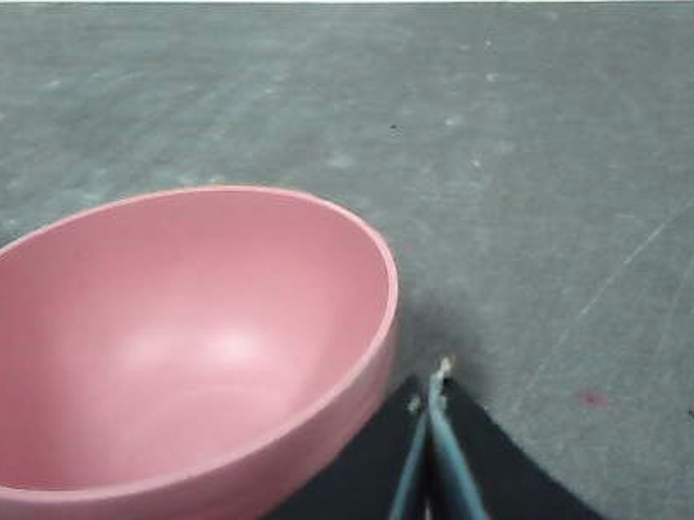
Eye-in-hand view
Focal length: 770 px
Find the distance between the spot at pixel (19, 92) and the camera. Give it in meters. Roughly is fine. 0.63 meters from the camera.
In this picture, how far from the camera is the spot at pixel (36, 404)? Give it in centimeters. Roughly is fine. 28 centimeters.
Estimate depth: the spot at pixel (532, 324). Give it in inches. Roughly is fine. Estimated at 13 inches.
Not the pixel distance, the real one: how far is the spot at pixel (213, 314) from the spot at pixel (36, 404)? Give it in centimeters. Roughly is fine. It comes to 7 centimeters.
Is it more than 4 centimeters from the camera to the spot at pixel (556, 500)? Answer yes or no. yes
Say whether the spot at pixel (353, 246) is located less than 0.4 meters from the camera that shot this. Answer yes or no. yes
